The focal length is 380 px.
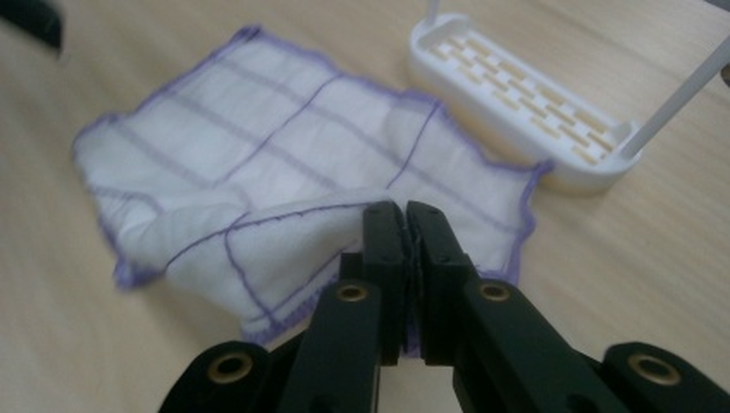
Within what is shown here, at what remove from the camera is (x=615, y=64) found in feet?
0.951

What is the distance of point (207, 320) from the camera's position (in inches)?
7.30

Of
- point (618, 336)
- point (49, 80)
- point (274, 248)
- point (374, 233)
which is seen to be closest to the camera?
point (374, 233)

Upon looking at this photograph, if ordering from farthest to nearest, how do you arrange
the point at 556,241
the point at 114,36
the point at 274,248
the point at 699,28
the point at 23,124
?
1. the point at 699,28
2. the point at 114,36
3. the point at 23,124
4. the point at 556,241
5. the point at 274,248

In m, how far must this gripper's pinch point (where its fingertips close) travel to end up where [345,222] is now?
0.023

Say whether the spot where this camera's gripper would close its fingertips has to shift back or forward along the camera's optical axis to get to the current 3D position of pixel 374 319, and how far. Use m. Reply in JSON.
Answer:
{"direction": "back", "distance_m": 0.050}

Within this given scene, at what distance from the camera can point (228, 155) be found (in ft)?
0.778

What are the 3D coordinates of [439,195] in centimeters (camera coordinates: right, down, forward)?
(4.5, -0.7, 22.5)

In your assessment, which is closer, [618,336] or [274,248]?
[274,248]

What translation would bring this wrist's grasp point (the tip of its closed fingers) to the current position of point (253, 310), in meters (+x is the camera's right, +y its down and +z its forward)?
(-0.055, 0.038, 0.045)

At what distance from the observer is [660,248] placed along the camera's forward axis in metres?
0.211

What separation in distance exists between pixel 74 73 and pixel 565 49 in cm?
37.5

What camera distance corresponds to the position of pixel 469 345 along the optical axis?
0.068 m

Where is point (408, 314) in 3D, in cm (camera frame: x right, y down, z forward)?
(1.0, 2.5, 8.5)

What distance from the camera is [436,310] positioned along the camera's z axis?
7.6cm

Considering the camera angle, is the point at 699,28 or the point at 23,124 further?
the point at 699,28

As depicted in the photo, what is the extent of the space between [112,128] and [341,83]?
0.157 metres

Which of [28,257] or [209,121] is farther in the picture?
[209,121]

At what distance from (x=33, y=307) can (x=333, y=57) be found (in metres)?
0.239

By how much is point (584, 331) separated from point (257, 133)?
0.221 meters

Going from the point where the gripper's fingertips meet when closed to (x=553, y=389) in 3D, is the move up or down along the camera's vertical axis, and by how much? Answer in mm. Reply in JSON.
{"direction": "down", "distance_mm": 17}

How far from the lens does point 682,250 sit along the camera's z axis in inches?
8.30

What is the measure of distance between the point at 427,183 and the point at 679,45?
258mm

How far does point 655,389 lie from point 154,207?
0.223m

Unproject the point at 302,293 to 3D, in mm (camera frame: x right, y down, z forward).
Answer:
(-25, 35, 152)

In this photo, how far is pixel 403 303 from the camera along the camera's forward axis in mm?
81

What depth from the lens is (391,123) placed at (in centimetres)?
25.3
